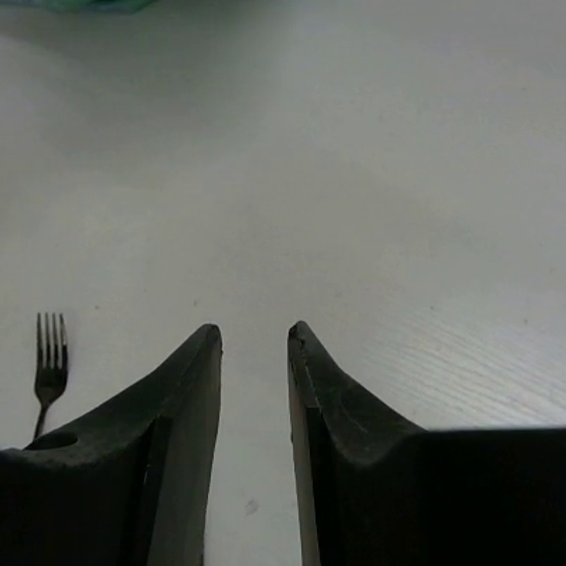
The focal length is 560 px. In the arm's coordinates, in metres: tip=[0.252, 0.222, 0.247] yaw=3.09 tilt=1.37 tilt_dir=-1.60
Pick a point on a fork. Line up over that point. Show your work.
Fork: pixel (51, 377)
Spot straight below the gripper: (310, 465)
Offset right in the image: about -0.174 m
Offset up in the image: about 0.061 m
Image right, in the arm's axes = (cos(yaw), sin(yaw)) = (cos(3.09), sin(3.09)) = (-0.999, 0.052)
Image up, in the arm's axes = (-sin(yaw), cos(yaw)) = (-0.052, -0.999)
Move = offset right * image right + offset up * image up = -0.174 * (-0.999, 0.052) + 0.061 * (-0.052, -0.999) = (0.171, -0.070) m
New position = tip + move = (0.252, 0.222) + (0.171, -0.070) = (0.423, 0.152) m
Distance to move = sqrt(0.171^2 + (-0.070)^2) = 0.185 m
Lined up before the move (within 0.02 m)? 0.185 >= 0.02, so no
